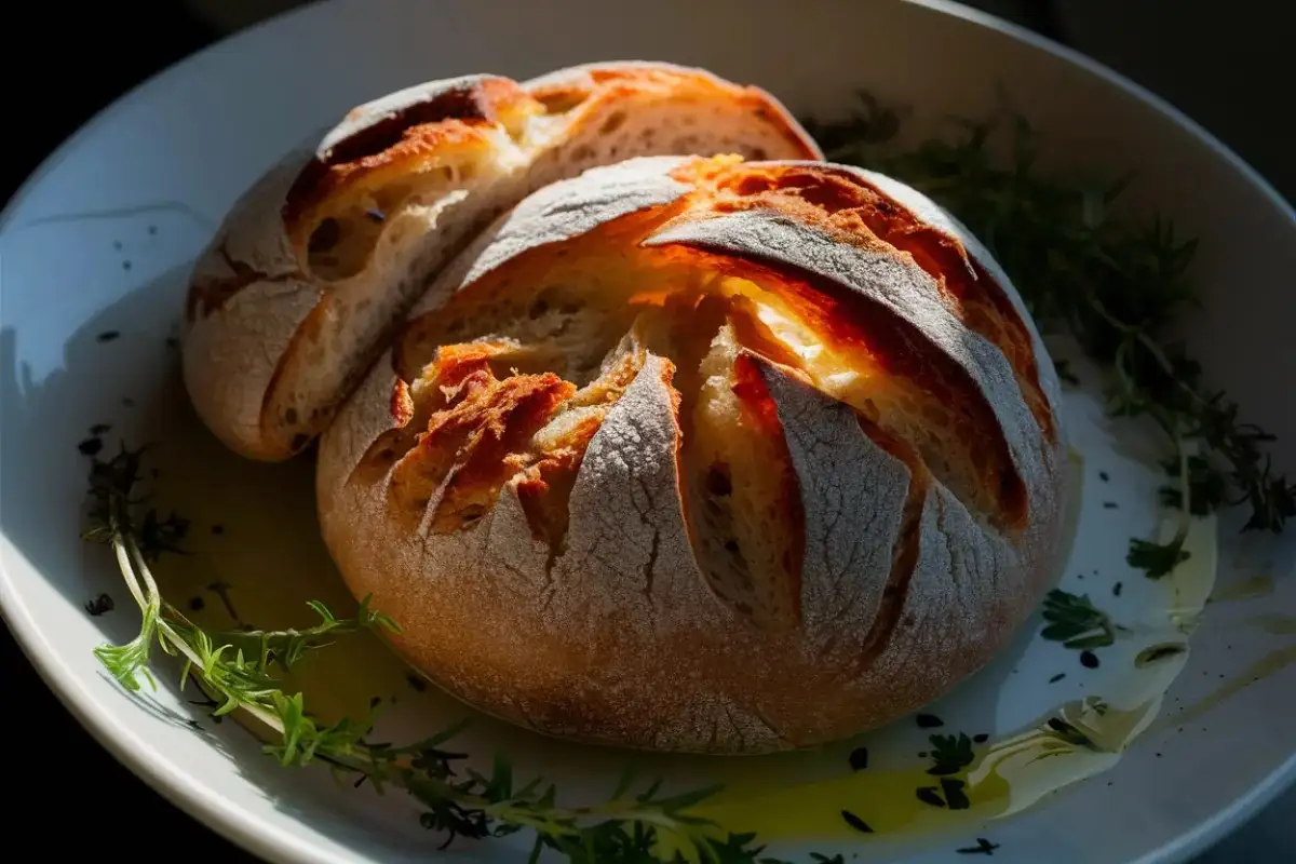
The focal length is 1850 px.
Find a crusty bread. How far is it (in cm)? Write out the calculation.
Pixel: (706, 457)
Opposite edges: (323, 504), (1058, 416)
Span in the image = sqrt((1058 - 323)**2 + (504 - 416)**2) = 740 px
True span ~ 14.5 cm
Depth = focal length * true span / span in the image = 1850 * 14.5 / 740 = 36.2 cm
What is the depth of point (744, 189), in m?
0.390
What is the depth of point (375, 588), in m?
0.370
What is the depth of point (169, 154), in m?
0.461
